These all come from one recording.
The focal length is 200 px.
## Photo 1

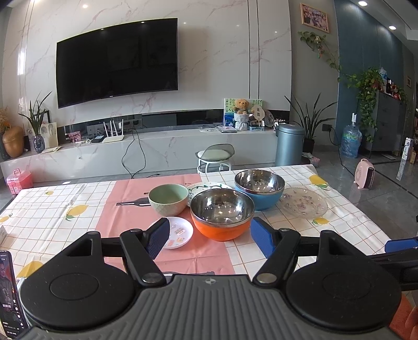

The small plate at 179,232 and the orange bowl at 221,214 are 0.3 feet apart.
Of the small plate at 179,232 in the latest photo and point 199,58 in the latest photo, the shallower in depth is the small plate at 179,232 in the latest photo.
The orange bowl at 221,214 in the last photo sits 1.3 feet from the camera.
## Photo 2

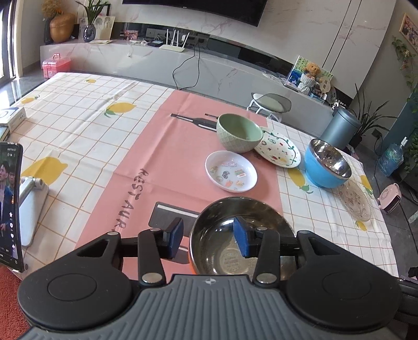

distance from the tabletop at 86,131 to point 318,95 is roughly 5.6 feet
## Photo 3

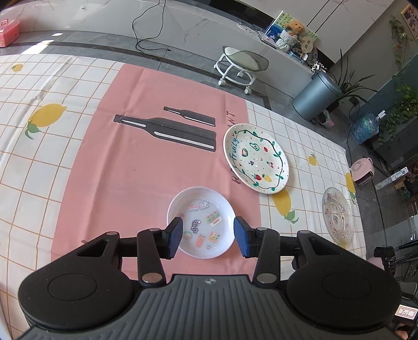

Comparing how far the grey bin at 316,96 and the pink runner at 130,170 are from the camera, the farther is the grey bin.
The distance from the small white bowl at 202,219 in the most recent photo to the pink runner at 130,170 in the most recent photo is 0.4 feet.
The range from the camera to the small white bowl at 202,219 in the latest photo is 0.8 feet.
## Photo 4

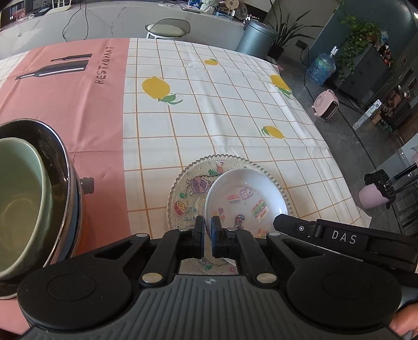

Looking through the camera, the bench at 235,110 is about 1.0 feet away.
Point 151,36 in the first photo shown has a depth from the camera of 4.2 feet.
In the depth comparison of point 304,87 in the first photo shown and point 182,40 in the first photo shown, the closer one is point 182,40 in the first photo shown.
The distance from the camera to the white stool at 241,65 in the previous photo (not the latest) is 3.3 feet.
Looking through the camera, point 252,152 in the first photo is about 5.6 feet away.
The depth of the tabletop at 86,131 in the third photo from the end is 1.1 feet.
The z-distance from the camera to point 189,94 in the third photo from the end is 1.8 feet.
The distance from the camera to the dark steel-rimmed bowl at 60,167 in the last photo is 0.3 feet.
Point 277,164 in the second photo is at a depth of 1.3 feet.
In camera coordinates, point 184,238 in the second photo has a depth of 0.8 feet.
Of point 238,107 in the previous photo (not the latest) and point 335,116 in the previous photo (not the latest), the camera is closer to point 238,107 in the previous photo (not the latest).
